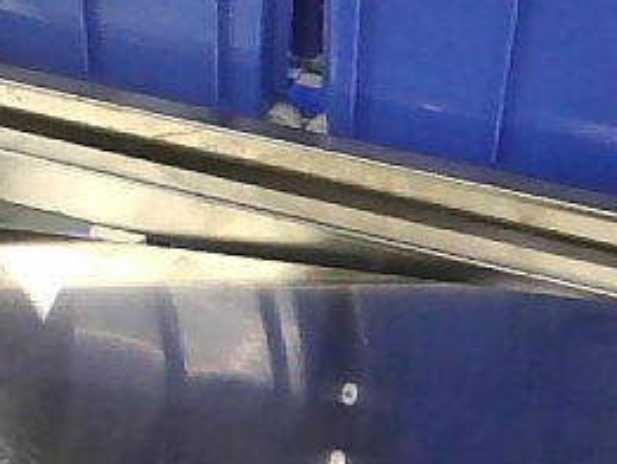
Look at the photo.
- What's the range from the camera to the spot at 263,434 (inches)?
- about 23.3 in
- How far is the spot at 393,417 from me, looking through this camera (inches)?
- about 23.4 in
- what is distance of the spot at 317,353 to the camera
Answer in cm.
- about 65.2 cm
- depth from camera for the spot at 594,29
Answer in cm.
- about 69.5 cm
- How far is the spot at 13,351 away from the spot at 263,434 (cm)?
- about 17.0 cm
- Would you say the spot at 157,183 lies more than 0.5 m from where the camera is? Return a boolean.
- true
